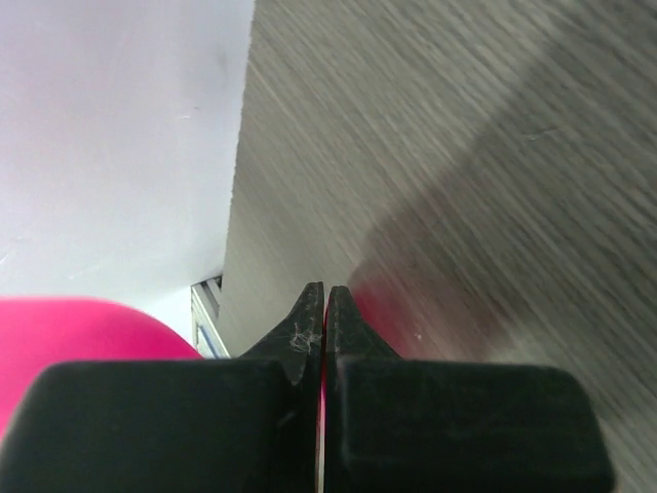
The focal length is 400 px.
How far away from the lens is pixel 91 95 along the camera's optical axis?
231mm

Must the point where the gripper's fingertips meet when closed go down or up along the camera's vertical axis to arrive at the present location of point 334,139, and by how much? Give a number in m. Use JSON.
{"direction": "up", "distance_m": 0.058}

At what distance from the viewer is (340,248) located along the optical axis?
17.6cm

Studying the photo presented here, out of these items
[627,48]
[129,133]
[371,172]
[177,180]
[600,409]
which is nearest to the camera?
[627,48]

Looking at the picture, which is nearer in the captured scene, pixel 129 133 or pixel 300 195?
pixel 300 195

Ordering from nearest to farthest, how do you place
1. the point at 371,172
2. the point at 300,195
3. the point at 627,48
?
the point at 627,48 < the point at 371,172 < the point at 300,195

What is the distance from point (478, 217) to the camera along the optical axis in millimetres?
109

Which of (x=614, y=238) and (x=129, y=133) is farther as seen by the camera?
(x=129, y=133)

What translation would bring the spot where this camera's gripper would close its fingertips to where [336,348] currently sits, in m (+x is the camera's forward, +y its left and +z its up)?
(-0.061, -0.004, -0.005)

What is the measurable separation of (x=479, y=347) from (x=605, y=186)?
0.209 ft

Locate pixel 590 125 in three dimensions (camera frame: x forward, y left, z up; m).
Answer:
(0.078, -0.052, 0.024)

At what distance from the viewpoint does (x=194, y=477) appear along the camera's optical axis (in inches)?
1.16

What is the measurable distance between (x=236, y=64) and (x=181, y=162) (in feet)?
0.309

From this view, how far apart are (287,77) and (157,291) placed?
38.2 centimetres

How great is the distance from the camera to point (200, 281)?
0.515 metres

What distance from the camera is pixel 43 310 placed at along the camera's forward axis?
172 millimetres

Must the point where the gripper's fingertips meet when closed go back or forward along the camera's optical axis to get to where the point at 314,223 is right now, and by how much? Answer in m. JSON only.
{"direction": "forward", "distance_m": 0.037}

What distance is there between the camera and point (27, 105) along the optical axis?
21.4 centimetres

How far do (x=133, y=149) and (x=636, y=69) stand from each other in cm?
28.8

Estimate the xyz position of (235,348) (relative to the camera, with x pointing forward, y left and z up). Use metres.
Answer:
(0.435, 0.101, -0.109)

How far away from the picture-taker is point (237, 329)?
39.1cm

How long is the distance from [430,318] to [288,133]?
0.099 metres

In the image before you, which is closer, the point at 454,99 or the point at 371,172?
the point at 454,99

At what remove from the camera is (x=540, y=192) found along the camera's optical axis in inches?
3.61

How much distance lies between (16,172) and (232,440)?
0.288 m

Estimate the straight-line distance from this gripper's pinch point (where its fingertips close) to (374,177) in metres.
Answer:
0.046

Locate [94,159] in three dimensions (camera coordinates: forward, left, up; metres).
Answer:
(0.270, 0.158, 0.060)
